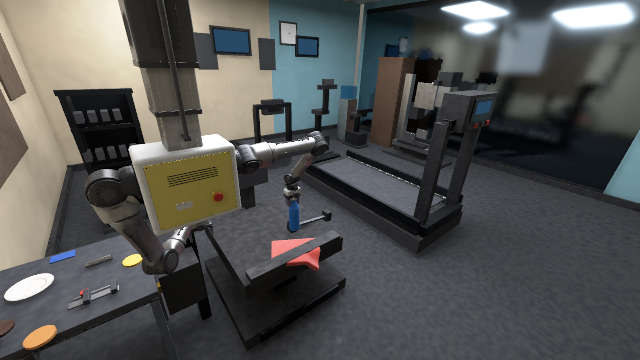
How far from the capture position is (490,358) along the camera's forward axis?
172.6cm

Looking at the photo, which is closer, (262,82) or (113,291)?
(113,291)

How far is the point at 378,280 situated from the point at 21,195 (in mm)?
3252

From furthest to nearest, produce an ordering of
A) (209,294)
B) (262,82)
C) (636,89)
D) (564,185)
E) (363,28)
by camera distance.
(363,28) → (262,82) → (564,185) → (636,89) → (209,294)

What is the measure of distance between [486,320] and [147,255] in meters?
2.35

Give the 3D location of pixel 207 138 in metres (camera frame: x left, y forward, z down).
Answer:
(0.421, 0.949, -0.155)

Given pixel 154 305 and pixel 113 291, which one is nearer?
pixel 113 291

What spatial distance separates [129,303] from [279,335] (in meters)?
1.05

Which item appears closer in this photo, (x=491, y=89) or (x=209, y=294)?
(x=209, y=294)

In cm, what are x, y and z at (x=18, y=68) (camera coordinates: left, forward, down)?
(379.1, 319.1, -140.2)

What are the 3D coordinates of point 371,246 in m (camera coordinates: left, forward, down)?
(-0.554, 2.729, 0.715)

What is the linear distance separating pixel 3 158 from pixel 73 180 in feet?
7.13

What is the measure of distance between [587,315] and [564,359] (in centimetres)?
60.0

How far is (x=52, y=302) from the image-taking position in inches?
44.44

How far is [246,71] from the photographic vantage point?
5.32 m

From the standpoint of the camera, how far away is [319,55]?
20.527 feet

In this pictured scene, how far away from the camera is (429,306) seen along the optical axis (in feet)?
6.82

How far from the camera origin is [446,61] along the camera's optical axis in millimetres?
5128

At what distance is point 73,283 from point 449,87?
5.40 metres

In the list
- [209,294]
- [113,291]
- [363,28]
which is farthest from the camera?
[363,28]

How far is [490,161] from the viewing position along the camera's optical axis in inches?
194.02

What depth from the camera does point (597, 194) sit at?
3.87m

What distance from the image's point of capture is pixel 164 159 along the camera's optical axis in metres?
0.78
